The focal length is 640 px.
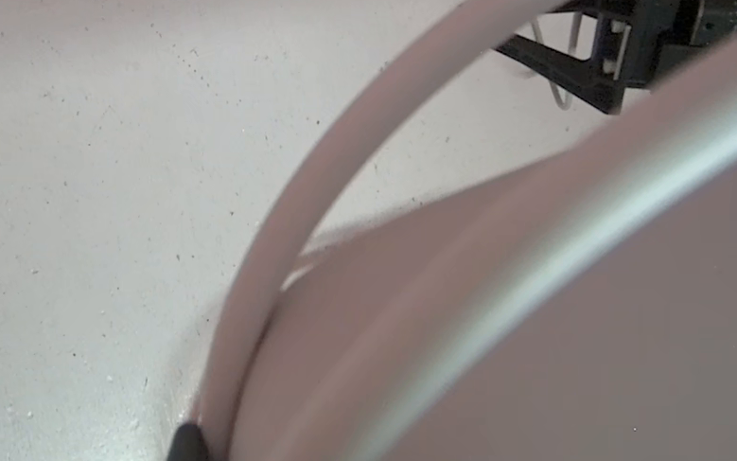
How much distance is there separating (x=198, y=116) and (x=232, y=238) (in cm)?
6.3

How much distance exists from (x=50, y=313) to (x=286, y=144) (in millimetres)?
148

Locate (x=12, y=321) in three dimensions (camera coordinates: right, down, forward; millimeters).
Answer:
(-164, 41, 277)

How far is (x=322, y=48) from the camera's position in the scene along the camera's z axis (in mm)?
360

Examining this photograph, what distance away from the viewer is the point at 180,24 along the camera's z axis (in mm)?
307

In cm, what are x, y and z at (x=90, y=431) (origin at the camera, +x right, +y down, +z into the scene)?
(-13.5, 9.1, 30.5)

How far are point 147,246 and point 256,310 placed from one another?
0.24 metres

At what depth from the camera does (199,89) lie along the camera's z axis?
318 millimetres

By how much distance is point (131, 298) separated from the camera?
0.31 meters

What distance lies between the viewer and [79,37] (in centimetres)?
27.8

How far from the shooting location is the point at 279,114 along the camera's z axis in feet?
1.14

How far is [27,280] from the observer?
10.97 inches

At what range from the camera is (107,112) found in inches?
11.44

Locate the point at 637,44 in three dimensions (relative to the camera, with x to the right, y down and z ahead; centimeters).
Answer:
(10.9, -7.5, 29.0)

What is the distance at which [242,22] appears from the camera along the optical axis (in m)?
0.33

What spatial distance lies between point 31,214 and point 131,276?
0.190 feet
